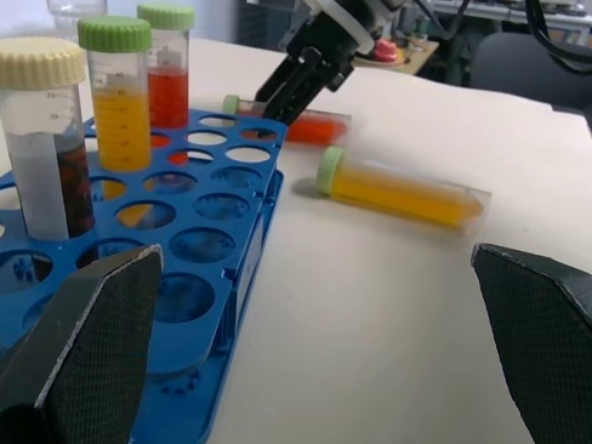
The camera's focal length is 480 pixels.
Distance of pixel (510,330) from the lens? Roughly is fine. about 9 cm
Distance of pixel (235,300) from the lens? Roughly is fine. about 20 cm
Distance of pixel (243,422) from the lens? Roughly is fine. about 19 cm
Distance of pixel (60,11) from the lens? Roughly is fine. about 68 cm
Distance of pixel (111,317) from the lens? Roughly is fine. about 7 cm
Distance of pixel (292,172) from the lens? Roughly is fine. about 39 cm
